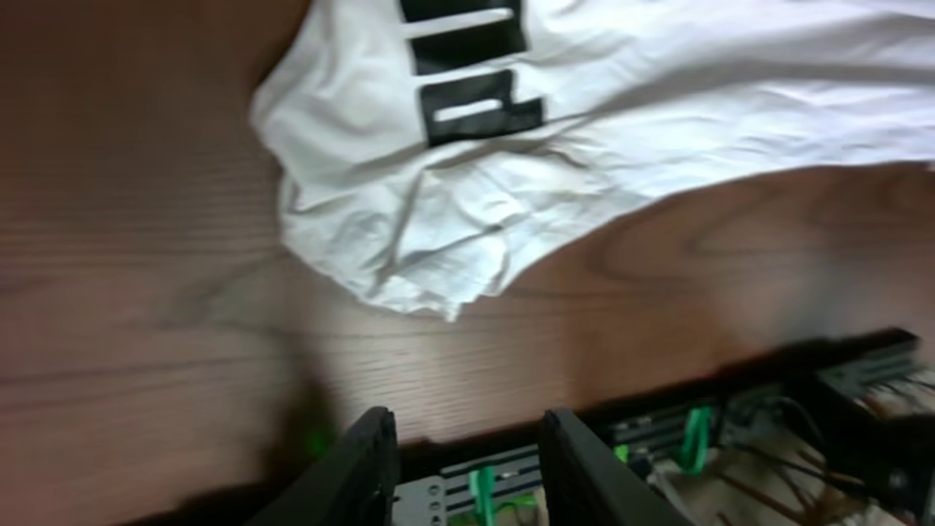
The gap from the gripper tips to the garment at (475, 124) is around 25.4 cm.
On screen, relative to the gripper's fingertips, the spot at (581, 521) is lower.
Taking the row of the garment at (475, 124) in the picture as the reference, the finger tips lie below it.
